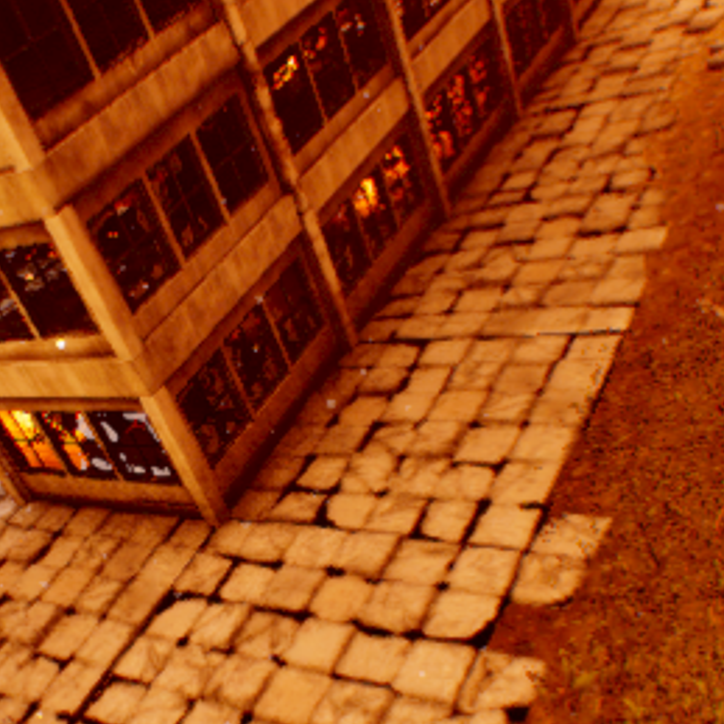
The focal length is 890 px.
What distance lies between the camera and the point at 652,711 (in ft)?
30.7

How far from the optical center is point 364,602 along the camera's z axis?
1184 cm

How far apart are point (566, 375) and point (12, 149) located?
353 inches

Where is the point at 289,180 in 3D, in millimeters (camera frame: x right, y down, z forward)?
(-1402, -3071, 16074)

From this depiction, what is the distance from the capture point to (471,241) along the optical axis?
2016 centimetres

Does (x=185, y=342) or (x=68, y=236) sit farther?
(x=185, y=342)

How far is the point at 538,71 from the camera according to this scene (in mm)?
26692

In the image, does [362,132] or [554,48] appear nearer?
[362,132]

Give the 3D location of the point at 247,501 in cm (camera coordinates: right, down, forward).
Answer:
(-197, 237, 1470)

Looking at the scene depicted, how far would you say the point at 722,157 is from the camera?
1928 centimetres

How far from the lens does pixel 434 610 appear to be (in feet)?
37.9

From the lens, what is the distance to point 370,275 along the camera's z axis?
1885 cm

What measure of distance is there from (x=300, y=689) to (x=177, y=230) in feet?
31.0

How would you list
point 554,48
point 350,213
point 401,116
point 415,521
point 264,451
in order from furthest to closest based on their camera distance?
point 554,48 → point 401,116 → point 350,213 → point 264,451 → point 415,521

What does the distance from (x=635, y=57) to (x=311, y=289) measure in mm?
13298

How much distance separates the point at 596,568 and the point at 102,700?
6797mm

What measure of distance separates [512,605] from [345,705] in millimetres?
2453

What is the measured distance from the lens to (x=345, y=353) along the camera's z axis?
17.9 m

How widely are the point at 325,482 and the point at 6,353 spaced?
18.7ft

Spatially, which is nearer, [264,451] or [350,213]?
[264,451]

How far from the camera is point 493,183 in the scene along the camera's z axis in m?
22.2

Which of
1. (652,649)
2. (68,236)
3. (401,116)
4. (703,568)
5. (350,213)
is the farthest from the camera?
(401,116)

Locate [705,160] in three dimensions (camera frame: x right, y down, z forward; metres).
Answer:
(6.29, -3.68, 19.46)
